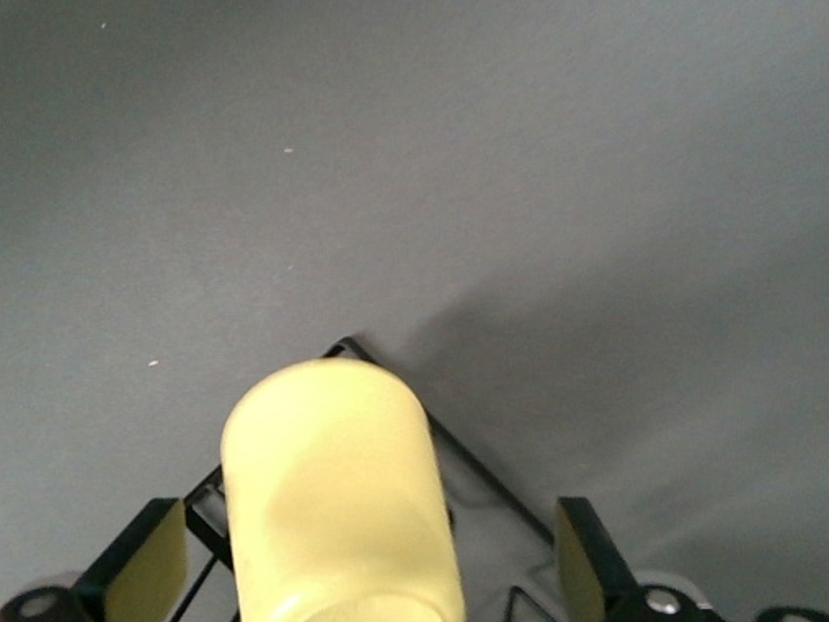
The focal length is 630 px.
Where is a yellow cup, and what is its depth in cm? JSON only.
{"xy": [338, 531], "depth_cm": 15.8}
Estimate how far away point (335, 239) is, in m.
0.304
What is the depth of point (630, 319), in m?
0.288
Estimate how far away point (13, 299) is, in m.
0.335
